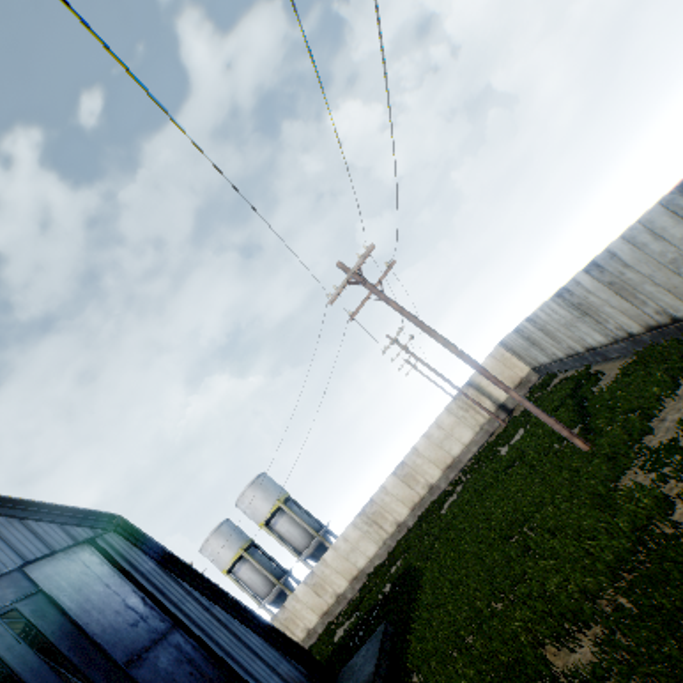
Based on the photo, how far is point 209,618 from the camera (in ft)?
65.1

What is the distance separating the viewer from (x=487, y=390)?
135 feet

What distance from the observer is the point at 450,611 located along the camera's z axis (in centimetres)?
1613

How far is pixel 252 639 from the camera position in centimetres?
2044

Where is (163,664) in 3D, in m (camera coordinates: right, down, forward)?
(-5.56, 10.15, 16.02)

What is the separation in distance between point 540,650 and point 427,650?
21.5 ft

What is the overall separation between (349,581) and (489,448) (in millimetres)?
15236

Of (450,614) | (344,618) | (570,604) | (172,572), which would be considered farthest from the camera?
(344,618)

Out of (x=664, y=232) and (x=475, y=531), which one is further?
(x=475, y=531)

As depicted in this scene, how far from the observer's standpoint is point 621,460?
14.8 metres

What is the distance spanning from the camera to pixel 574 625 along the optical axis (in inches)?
393

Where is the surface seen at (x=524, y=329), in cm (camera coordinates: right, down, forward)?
(961, -27, 3143)

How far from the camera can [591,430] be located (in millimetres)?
17761

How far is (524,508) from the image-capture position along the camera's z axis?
59.4 feet

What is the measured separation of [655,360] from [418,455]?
2498cm

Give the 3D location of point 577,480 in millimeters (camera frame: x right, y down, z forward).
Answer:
(6438, 3953, 15703)

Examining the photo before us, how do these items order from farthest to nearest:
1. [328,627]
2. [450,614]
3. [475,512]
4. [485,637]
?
[328,627]
[475,512]
[450,614]
[485,637]

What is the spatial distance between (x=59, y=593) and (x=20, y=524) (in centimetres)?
313

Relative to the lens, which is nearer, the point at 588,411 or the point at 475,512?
the point at 588,411

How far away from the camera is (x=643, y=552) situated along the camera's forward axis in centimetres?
1021

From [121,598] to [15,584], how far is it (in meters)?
3.77

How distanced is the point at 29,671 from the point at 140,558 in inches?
309

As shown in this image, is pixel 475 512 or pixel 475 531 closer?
pixel 475 531
